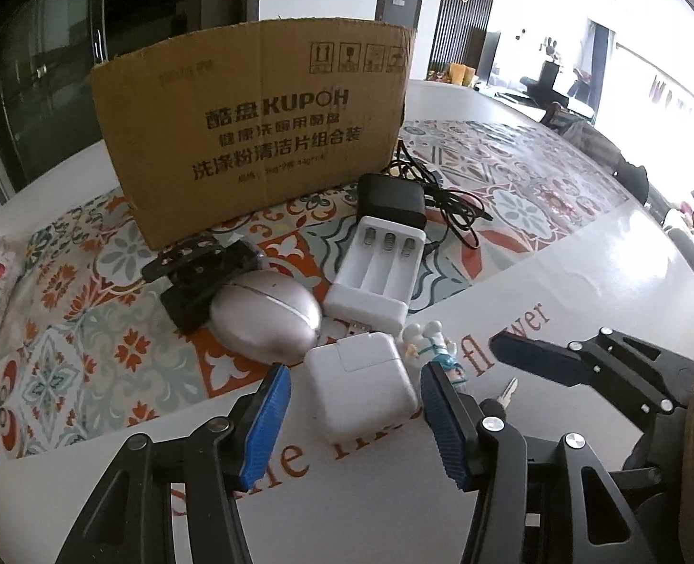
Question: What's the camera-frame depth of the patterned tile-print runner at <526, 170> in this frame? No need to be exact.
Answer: About 34 centimeters from the camera.

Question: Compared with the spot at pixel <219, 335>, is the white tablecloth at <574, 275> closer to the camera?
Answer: no

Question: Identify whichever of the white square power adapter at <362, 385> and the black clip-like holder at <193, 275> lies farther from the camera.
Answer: The black clip-like holder is the farther one.

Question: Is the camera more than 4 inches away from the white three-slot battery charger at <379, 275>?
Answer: yes

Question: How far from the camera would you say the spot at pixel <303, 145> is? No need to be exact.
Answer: The camera is 20 centimeters from the spot at pixel <303, 145>.

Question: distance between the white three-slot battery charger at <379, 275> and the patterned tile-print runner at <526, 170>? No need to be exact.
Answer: My estimate is 33 centimeters.

